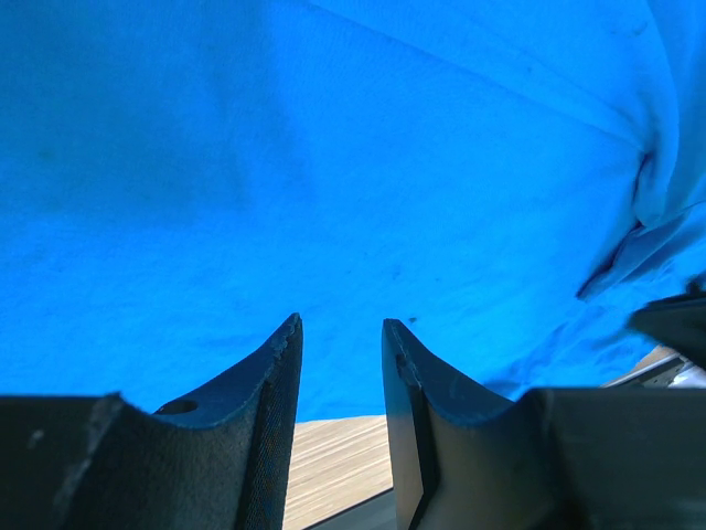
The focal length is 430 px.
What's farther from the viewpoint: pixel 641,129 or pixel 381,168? Pixel 641,129 is the farther one.
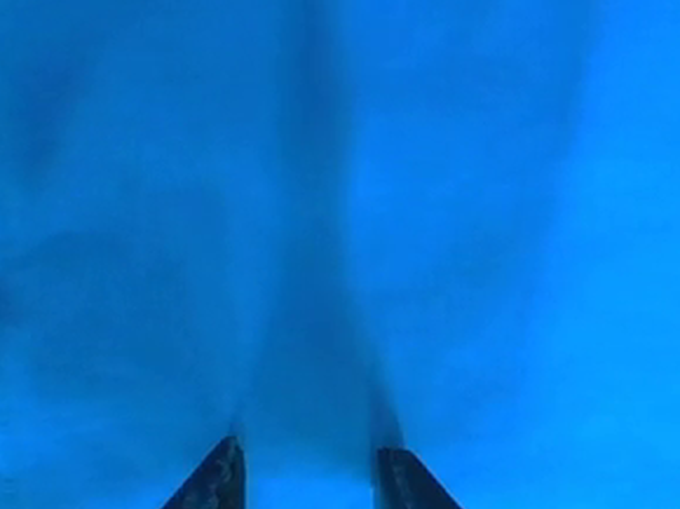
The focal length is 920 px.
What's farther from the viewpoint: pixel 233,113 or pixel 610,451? Pixel 610,451 is the farther one.
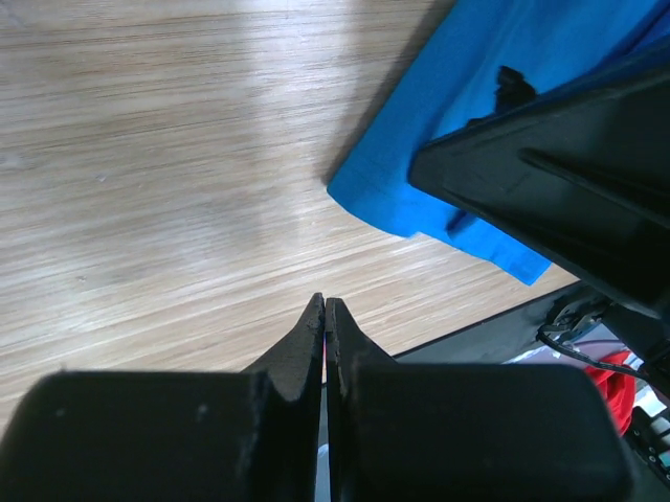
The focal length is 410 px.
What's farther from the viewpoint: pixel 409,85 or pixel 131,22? Pixel 409,85 is the farther one.
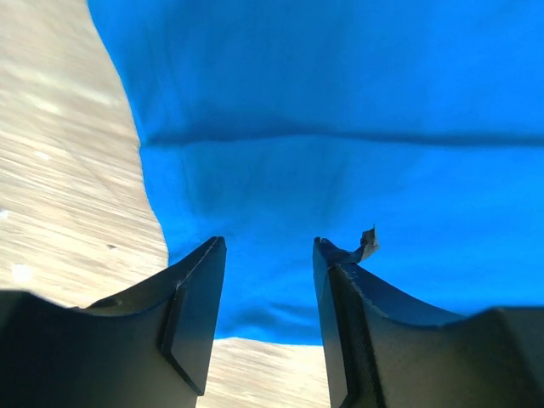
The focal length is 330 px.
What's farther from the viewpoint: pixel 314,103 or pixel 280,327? Pixel 280,327 is the farther one.
